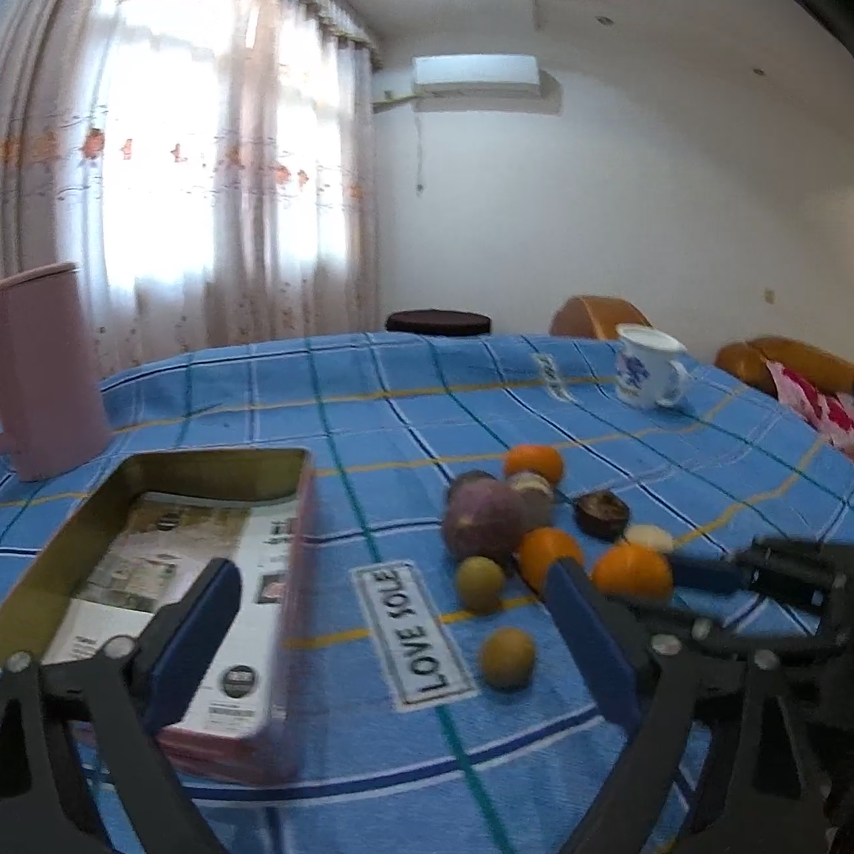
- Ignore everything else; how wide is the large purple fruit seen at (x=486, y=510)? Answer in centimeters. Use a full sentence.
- The breadth of the large purple fruit seen at (x=486, y=510) is about 4.4 cm.
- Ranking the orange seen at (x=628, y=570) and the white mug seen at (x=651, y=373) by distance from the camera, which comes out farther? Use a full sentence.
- Comparing the orange seen at (x=628, y=570) with the white mug seen at (x=651, y=373), the object at greater depth is the white mug.
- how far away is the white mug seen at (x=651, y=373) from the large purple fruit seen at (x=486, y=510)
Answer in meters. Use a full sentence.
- The distance of the large purple fruit seen at (x=486, y=510) from the white mug seen at (x=651, y=373) is about 0.400 m.
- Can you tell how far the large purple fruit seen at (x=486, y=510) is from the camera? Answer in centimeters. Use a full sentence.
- The large purple fruit seen at (x=486, y=510) appears at a camera distance of 20.6 cm.
